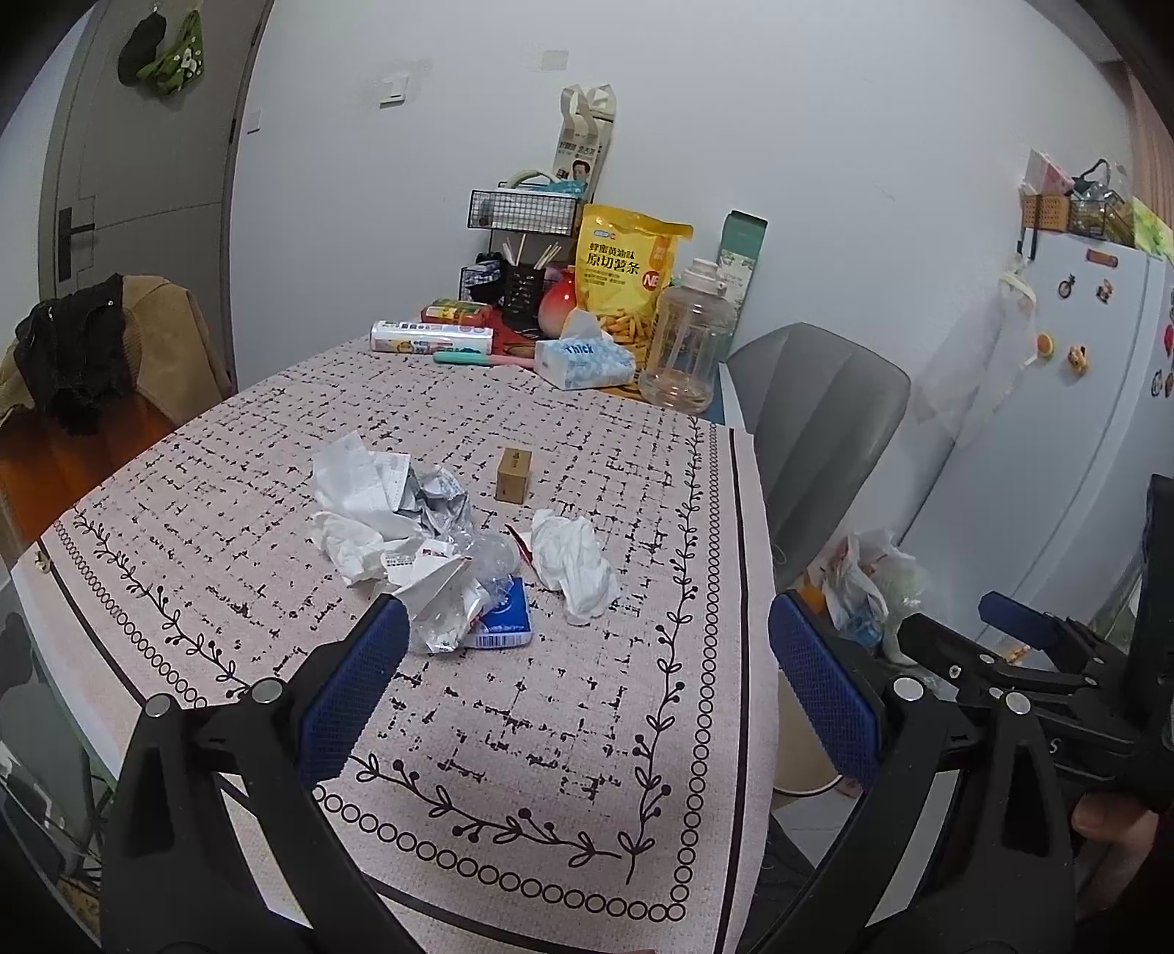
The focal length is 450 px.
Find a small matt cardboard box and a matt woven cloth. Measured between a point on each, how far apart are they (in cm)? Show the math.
Small matt cardboard box: pixel (513, 475), depth ≈ 39.3 cm
Matt woven cloth: pixel (513, 734), depth ≈ 22.5 cm
Gap across the image ≈ 14.8 cm
Depth gap = 39.3 - 22.5 = 16.8 cm
Total distance = sqrt(gap across the image^2 + depth gap^2) = sqrt(14.8^2 + 16.8^2) = 22.4 cm
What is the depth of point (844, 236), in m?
0.842
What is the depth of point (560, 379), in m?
0.645
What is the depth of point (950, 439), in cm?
98.2
